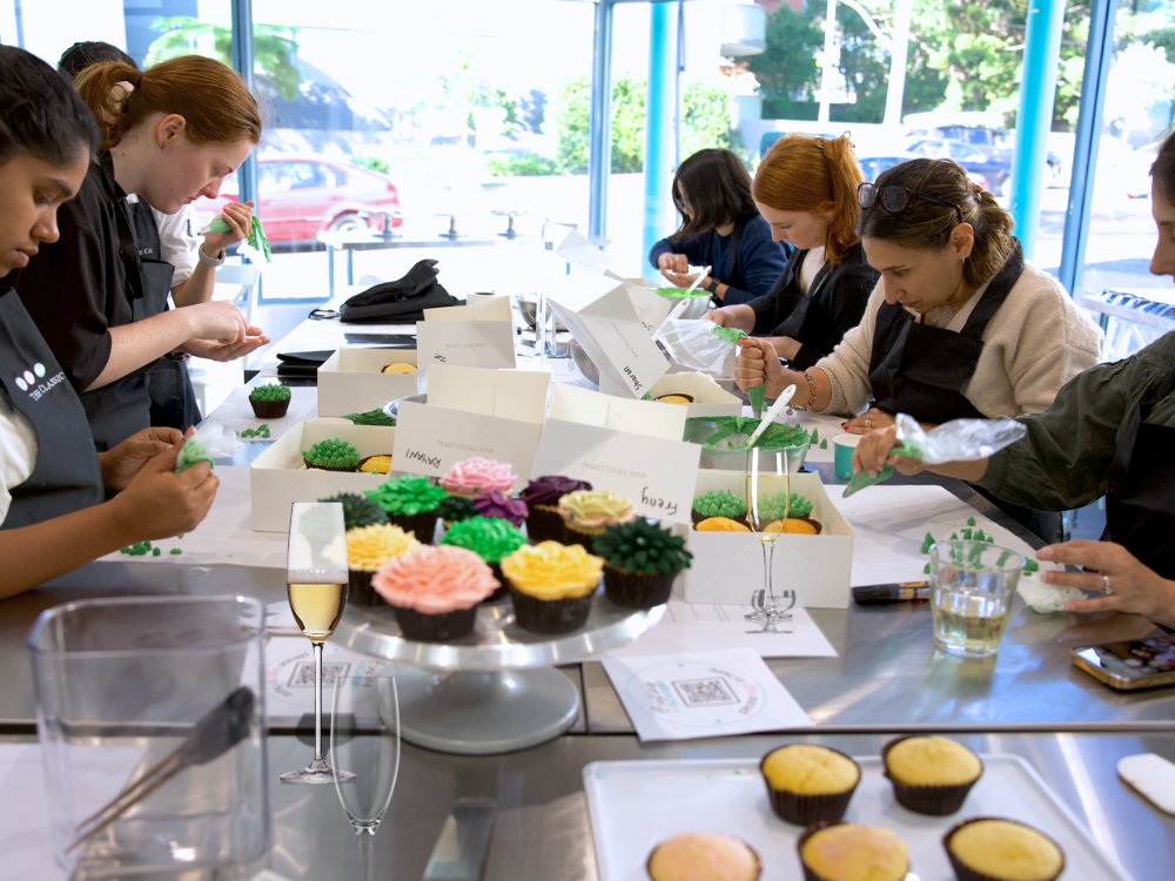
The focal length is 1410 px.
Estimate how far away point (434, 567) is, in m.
1.06
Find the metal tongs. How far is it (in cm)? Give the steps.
Position in the image: (181, 758)
Edges: (66, 849), (254, 699)
Span in the image = √((254 - 66)² + (849 - 699)²) = 241 px
Real span ≈ 14.7 cm
Distance from the camera = focal length · real span / span in the image = 1410 · 14.7 / 241 = 86.0 cm
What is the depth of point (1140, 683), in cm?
120.4
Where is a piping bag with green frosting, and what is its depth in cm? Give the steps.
Position in the image: (942, 444)
Edges: (848, 482), (1022, 425)
Span in the image = √((1022 - 848)² + (482 - 425)²) = 183 px
Real span ≈ 17.5 cm
Distance from the camera = focal length · real span / span in the image = 1410 · 17.5 / 183 = 134.8 cm
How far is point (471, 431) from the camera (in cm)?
151.9
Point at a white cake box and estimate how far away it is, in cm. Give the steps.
Position in the image: (792, 557)
Edges: (686, 546), (852, 553)
Span in the image = √((852 - 686)² + (553 - 546)²) = 166 px
Real span ≈ 16.0 cm
Distance from the camera = focal length · real span / span in the image = 1410 · 16.0 / 166 = 135.9 cm
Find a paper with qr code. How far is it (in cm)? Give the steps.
Position in the image: (702, 695)
Edges: (612, 686), (803, 710)
Span in the image = √((803 - 612)² + (710 - 686)²) = 193 px
Real span ≈ 16.2 cm
Distance from the camera = focal length · real span / span in the image = 1410 · 16.2 / 193 = 118.4 cm
